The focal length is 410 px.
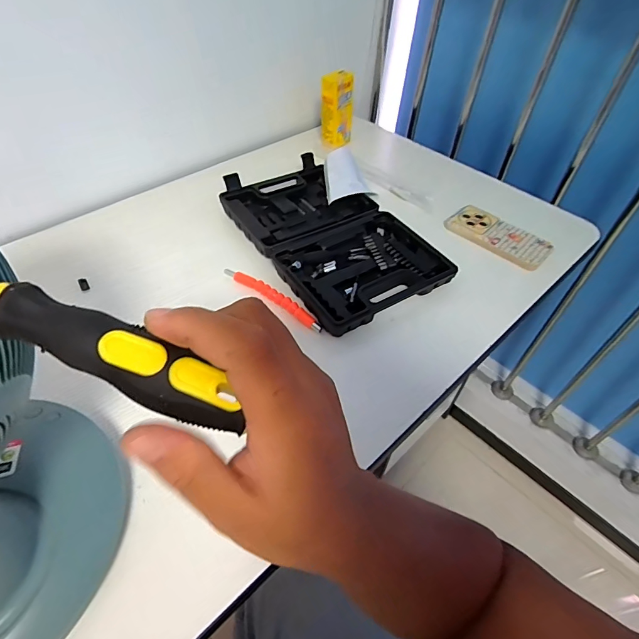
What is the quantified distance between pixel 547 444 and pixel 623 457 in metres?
0.20

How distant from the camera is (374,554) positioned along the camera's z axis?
20.1 cm

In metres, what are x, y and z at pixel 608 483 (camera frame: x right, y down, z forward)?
(0.762, 0.431, 1.084)

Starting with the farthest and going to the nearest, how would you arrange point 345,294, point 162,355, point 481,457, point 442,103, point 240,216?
point 481,457
point 442,103
point 240,216
point 345,294
point 162,355

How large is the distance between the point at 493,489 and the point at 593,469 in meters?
0.27

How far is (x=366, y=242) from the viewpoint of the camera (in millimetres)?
616

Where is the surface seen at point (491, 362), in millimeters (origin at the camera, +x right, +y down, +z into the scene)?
(552, 138, 1317)

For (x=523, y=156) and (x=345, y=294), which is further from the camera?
(x=523, y=156)

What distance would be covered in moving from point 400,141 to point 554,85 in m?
0.34

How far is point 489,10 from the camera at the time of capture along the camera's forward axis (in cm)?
78.4

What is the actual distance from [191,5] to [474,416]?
49.36 inches

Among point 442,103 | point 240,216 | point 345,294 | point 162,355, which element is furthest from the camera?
point 442,103

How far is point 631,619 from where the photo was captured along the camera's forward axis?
1.06m

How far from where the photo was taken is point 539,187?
3.022ft

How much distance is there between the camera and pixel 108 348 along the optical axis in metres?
0.15

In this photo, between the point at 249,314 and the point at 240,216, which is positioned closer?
the point at 249,314

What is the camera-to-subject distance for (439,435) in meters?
1.31

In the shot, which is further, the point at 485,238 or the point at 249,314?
the point at 485,238

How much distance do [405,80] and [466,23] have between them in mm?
232

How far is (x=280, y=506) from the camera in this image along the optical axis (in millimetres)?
147

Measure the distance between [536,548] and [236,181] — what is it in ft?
4.11

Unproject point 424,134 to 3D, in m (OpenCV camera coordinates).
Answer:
(0.273, -0.482, 1.073)

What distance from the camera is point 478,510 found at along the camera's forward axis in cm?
123.9
